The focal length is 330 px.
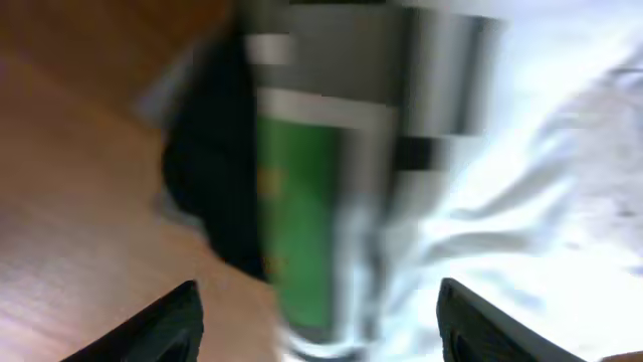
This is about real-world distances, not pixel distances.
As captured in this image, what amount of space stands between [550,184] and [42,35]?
1.222ft

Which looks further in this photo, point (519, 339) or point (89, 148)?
point (89, 148)

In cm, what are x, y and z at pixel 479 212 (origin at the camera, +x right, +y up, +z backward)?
(12.4, -2.5, -25.9)

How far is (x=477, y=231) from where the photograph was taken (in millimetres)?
264

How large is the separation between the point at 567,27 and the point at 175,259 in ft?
1.078

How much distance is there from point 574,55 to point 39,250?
0.417 m

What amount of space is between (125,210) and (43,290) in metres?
0.100

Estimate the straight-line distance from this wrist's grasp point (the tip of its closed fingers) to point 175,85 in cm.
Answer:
18.5

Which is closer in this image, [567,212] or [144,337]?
[144,337]

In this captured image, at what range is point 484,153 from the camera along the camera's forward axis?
0.806 ft

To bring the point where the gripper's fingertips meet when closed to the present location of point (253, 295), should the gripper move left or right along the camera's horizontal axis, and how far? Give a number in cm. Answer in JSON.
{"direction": "left", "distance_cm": 5.7}

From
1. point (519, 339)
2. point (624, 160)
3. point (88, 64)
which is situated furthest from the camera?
point (624, 160)

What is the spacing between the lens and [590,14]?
21.5cm

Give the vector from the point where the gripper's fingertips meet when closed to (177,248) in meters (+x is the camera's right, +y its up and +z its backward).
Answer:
(-0.113, -0.019, -0.159)

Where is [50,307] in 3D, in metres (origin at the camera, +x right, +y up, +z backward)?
(-0.222, -0.102, -0.263)

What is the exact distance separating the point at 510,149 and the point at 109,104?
0.290 metres

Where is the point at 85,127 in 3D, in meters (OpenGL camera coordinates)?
(-0.163, 0.037, -0.222)

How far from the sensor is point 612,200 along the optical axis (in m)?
0.265

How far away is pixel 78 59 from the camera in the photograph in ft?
0.686

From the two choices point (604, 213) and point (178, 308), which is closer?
point (178, 308)

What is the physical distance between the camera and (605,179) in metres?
0.259

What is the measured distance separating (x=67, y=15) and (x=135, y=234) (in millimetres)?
153

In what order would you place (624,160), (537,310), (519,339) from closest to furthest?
(519,339), (624,160), (537,310)

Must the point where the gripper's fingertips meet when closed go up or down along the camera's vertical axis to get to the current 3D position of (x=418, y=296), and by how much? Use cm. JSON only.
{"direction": "down", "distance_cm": 6.4}

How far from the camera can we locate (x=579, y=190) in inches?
10.24

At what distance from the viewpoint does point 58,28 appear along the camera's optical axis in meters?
0.203

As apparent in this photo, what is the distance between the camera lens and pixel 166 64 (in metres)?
0.214
